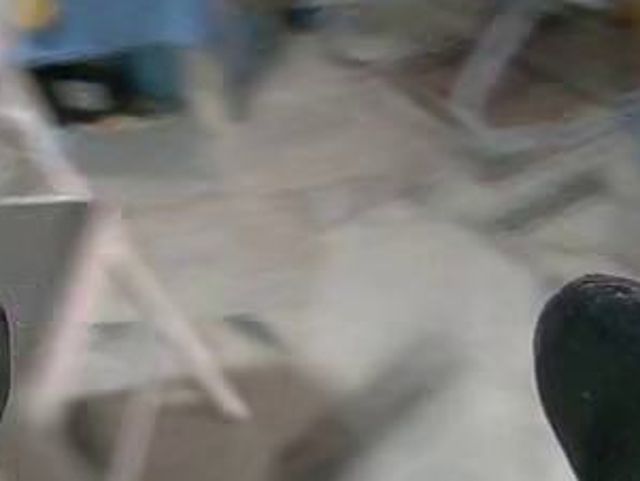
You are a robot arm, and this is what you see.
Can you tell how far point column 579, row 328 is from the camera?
That's 0.106 meters.
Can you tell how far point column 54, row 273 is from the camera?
That's 0.797 meters.
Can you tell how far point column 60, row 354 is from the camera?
That's 0.739 meters.
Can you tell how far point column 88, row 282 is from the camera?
That's 0.808 meters.
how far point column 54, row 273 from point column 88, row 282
It's about 0.033 meters.
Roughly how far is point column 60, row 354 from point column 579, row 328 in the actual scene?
About 0.690 meters.
